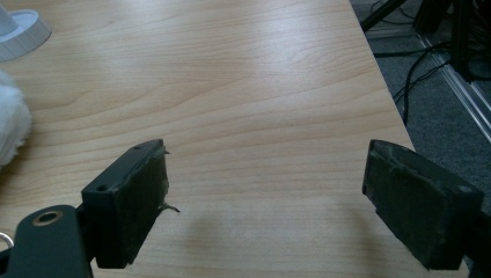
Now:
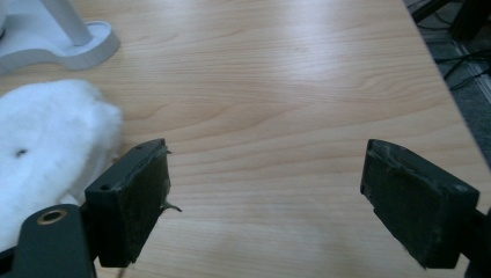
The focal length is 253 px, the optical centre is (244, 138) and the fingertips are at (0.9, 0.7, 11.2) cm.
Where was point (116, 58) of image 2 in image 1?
[44, 47]
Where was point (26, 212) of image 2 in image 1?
out of view
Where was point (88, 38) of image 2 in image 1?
[13, 28]
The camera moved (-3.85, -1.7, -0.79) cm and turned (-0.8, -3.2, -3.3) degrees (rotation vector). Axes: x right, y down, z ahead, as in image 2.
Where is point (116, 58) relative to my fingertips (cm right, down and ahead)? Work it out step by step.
Same point in image 1: (44, 47)
Lens distortion: small
Corrected for the turn = (44, 47) rotated by (0.8, 3.2, 3.3) degrees = (70, 36)
Disparity in x = 70 - 116 = -46 px
Pixels from centre = 70 - 244 = -174 px
Depth = (focal length × move right - pixels from centre × move ahead) / disparity = (253 × (-3.85) - (-174) × (-0.79)) / (-46) = (-974.05 - 137.46) / (-46) = -1111.51 / (-46) = 24.2 cm
Right of the camera ≈ -12.5 cm
Down from the camera ≈ -7.7 cm
Offset = (right, down, depth) - fingertips = (-12.5, -7.7, 24.2) - (0.9, 0.7, 11.2) = (-13.4, -8.4, 13.0) cm
Between the fingers? no
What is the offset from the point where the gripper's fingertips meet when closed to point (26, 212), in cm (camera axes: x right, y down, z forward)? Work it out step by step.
Same point in image 1: out of view, so can't triangulate
Depth ≈ 12.0 cm
Right of the camera ≈ -10.5 cm
Down from the camera ≈ 3.5 cm
Offset = (right, down, depth) - fingertips = (-10.5, 3.5, 12.0) - (0.9, 0.7, 11.2) = (-11.4, 2.8, 0.8) cm
Between the fingers? no
